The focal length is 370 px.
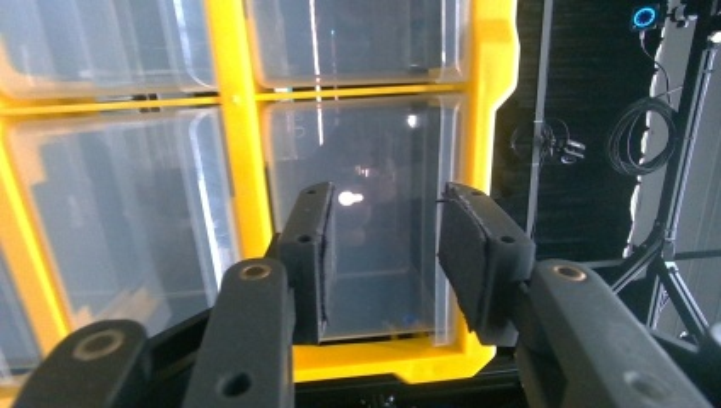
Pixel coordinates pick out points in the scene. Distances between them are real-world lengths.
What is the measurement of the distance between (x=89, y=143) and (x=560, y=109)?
2.20m

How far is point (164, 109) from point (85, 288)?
0.288 ft

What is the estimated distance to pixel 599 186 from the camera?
2.11 m

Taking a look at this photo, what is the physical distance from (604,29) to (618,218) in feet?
3.47

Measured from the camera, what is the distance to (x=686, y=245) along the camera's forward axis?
2363mm

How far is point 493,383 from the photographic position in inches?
47.72

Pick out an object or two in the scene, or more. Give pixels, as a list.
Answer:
- clear drawer (374, 135)

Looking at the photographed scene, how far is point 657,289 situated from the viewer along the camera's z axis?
48.18 inches

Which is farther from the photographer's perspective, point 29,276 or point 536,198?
point 536,198

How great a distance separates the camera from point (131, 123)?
0.465 ft

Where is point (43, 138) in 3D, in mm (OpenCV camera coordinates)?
(-122, -25, 141)

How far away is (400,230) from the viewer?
167 millimetres

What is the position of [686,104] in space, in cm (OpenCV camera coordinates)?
(100.0, -30.4, 112.5)

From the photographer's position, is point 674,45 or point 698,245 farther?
point 698,245

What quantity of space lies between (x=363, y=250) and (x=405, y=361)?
5.8 centimetres

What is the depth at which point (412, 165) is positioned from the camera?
15.7 centimetres

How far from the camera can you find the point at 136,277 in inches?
6.32

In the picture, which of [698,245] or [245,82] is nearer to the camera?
[245,82]
